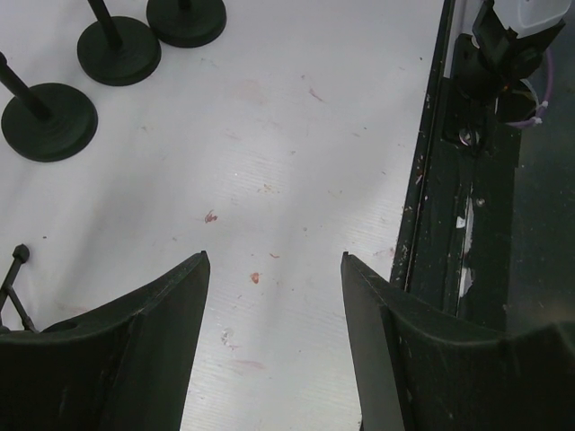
- How far away does the surface at <329, 120> sit from the point where this was shot? In cm, please. A rough figure will do. Just the number.
= 49
- does the surface at <7, 197> exceed 90 cm in distance from the camera
Reply YES or NO.
= NO
- Checking: how far is the surface at <150, 365> from my camera right now? In cm, please. A rough figure will do. Just the number.
= 9
- Compare the depth of the surface at <339, 33> and the surface at <5, 116>. Which is farther?
= surface at <339, 33>
- How far is the surface at <519, 194> from me, looking through this camera? In cm, please. A rough figure will do. Just the number.
= 48
- From the surface at <7, 197>, how far is the surface at <150, 365>? In cm, please. A rough figure will do. Just the number.
= 46
- Looking at this photo, what's the depth of the surface at <16, 119>? In cm, please. A rough figure will do. Just the number.
= 43
